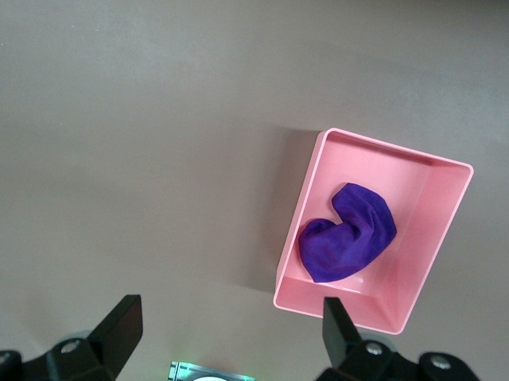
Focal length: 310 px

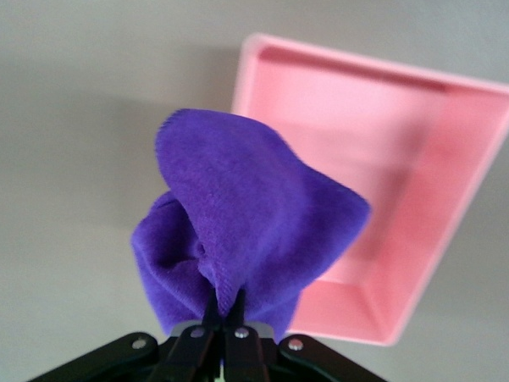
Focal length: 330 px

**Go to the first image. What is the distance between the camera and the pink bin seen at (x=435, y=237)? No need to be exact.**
Close to 515 millimetres.

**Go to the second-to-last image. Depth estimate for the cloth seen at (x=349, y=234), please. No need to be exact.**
Its depth is about 551 millimetres.

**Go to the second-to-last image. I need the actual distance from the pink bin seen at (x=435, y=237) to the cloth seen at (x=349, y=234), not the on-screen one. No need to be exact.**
Best guess: 140 millimetres.

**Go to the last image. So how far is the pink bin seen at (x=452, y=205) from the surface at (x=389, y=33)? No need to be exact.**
Roughly 196 millimetres in a straight line.

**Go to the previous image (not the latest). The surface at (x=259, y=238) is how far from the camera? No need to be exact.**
Maybe 615 millimetres.

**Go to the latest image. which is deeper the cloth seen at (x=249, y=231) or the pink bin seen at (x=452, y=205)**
Probably the pink bin.

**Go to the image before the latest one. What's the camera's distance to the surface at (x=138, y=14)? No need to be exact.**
Its depth is about 518 millimetres.

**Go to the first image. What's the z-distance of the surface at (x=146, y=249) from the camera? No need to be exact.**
625 millimetres.

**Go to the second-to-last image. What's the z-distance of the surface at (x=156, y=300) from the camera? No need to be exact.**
The camera is 654 millimetres from the surface at (x=156, y=300).

